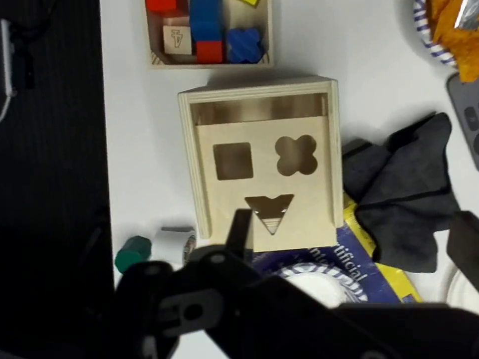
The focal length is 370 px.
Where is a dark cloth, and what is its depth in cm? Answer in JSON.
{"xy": [406, 189], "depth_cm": 44.1}
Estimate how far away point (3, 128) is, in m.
1.181
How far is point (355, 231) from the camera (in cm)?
44.5
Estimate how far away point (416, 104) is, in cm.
45.2
